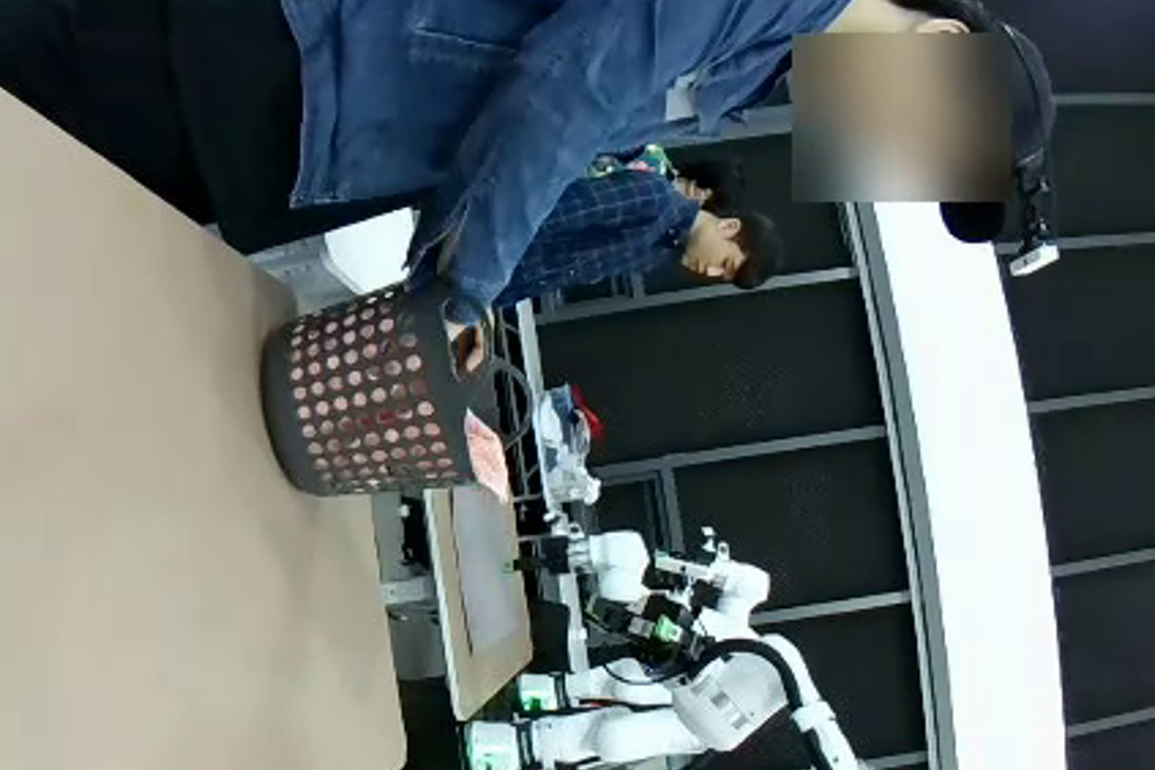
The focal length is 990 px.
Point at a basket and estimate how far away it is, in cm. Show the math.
Position in the image: (367, 405)
Opposite edges: (376, 293), (376, 490)
Apparent span = 490 - 293 = 197 px
Physical span ≈ 20.3 cm
Distance = focal length · physical span / apparent span = 990 · 20.3 / 197 = 102.0 cm
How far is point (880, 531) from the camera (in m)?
4.541
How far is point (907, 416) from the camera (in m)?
4.183
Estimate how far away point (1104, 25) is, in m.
3.985
